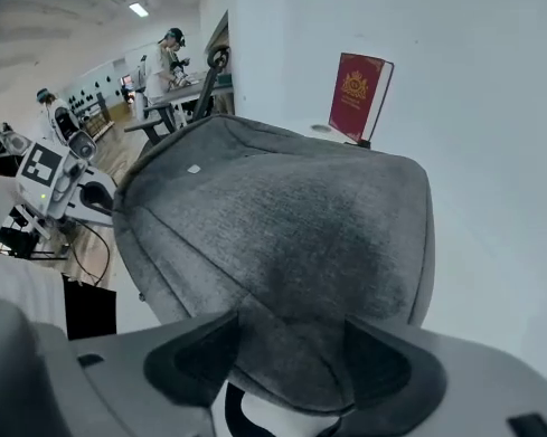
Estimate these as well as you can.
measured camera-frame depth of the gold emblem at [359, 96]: 36 centimetres.
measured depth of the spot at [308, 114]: 66 centimetres.
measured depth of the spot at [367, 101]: 34 centimetres.
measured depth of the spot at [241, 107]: 98 centimetres.
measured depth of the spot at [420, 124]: 27 centimetres.
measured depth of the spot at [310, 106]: 63 centimetres.
